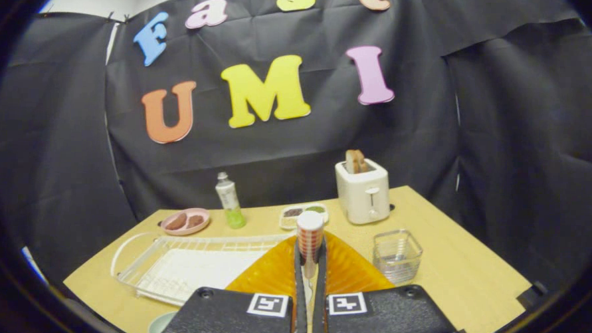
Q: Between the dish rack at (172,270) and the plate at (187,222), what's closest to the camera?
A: The dish rack sits closer.
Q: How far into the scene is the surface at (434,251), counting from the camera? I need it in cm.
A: It's roughly 37.4 cm from the lens.
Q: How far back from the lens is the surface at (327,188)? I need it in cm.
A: I'd estimate 92.6 cm.
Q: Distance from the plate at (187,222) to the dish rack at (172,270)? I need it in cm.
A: Looks like 33.1 cm.
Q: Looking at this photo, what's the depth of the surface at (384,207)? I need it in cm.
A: Roughly 56.3 cm from the viewpoint.
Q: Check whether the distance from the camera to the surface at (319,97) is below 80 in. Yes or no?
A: Yes.
